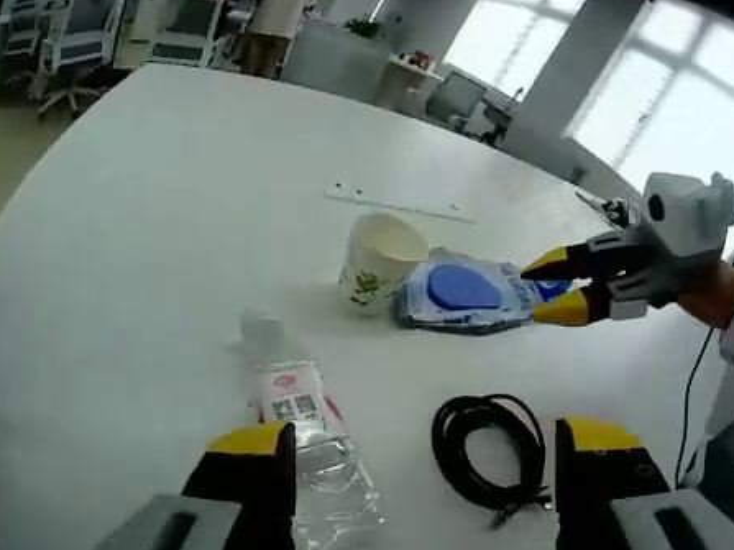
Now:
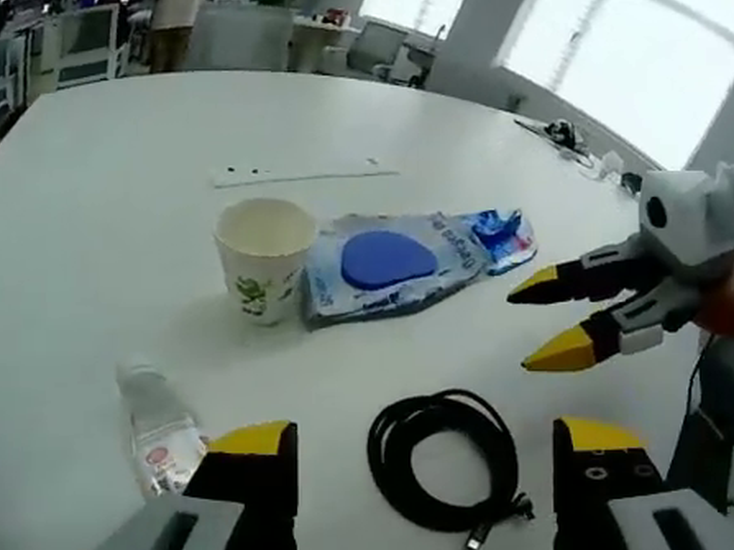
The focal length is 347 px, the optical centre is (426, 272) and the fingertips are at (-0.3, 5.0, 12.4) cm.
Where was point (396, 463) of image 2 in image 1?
[452, 444]
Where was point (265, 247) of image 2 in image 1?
[391, 251]
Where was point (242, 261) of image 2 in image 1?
[371, 258]
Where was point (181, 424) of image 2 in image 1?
[307, 364]
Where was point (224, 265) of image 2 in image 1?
[349, 258]
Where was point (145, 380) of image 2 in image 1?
[271, 326]
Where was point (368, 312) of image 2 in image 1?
[446, 325]
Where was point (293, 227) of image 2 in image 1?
[409, 244]
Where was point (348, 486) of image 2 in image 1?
[416, 453]
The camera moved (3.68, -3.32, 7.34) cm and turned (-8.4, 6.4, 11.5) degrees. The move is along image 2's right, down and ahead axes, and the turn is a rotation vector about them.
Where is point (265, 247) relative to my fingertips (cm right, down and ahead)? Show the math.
Match in image 1: (391, 251)
Lens distortion: too large to triangulate
Estimated depth ~ 24.5 cm
Right of the camera ~ -12.3 cm
Down from the camera ~ -1.9 cm
From the fingertips = (right, down, depth) - fingertips = (-12.3, -1.9, 24.5) - (-0.3, 5.0, 12.4) = (-12.0, -6.9, 12.1) cm
Between the fingers? no
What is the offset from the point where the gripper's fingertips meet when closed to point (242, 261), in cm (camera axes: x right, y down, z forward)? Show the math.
Match in image 1: (371, 258)
Lens distortion: too large to triangulate
Estimated depth ~ 20.1 cm
Right of the camera ~ -11.9 cm
Down from the camera ~ -0.7 cm
From the fingertips = (right, down, depth) - fingertips = (-11.9, -0.7, 20.1) - (-0.3, 5.0, 12.4) = (-11.6, -5.7, 7.7) cm
Between the fingers? no
